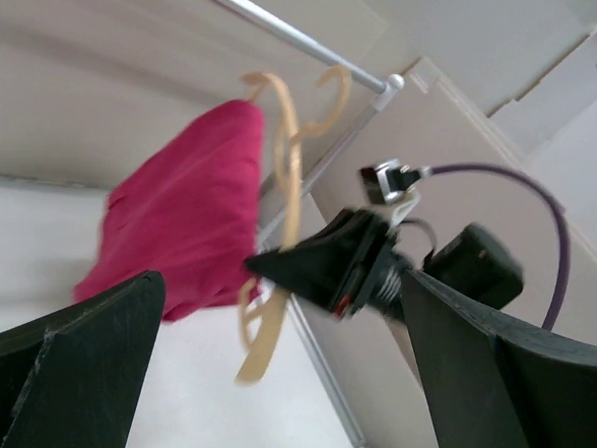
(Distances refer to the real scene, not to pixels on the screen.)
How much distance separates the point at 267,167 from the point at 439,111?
0.42 meters

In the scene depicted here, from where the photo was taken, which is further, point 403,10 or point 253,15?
point 403,10

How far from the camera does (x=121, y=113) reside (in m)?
0.69

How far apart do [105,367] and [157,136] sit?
28.88 inches

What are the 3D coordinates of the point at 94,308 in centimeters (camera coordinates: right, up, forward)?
(-5.3, -2.2, 10.2)

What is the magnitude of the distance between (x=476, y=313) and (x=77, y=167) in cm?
80.0

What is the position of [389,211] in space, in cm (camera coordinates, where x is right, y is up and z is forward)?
(8.4, 1.1, 36.8)

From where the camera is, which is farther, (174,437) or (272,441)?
(272,441)

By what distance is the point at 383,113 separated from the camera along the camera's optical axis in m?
0.99

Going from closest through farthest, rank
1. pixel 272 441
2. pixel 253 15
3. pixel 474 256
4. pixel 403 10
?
pixel 474 256 < pixel 253 15 < pixel 272 441 < pixel 403 10

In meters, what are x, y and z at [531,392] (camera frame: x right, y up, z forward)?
(0.041, -0.029, 0.068)

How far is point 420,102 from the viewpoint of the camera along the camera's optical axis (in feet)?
3.04

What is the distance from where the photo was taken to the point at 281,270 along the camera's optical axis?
342 millimetres

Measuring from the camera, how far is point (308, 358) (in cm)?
88.2

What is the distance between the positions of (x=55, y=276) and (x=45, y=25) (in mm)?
364

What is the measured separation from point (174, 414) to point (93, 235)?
350mm

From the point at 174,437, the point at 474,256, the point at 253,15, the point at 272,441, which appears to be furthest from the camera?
the point at 272,441

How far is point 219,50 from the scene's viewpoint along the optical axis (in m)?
0.68

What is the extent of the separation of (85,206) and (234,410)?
1.535ft

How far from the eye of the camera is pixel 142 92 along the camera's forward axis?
676 millimetres

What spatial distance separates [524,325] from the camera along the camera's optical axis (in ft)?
0.30

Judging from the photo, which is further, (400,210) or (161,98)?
(161,98)

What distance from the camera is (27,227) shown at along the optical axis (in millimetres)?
650
